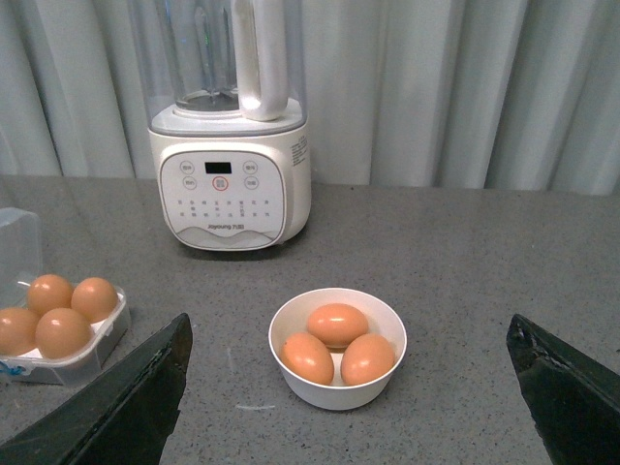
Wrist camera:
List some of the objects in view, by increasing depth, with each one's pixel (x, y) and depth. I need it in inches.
- brown egg: [370, 356]; 12.5 in
- brown egg: [303, 354]; 12.6 in
- brown egg: [61, 332]; 13.0 in
- brown egg: [17, 325]; 13.4 in
- brown egg: [336, 325]; 14.1 in
- white bowl: [291, 318]; 14.4 in
- brown egg: [94, 297]; 14.6 in
- brown egg: [46, 293]; 14.7 in
- white blender: [223, 82]; 20.5 in
- grey curtain: [499, 94]; 25.5 in

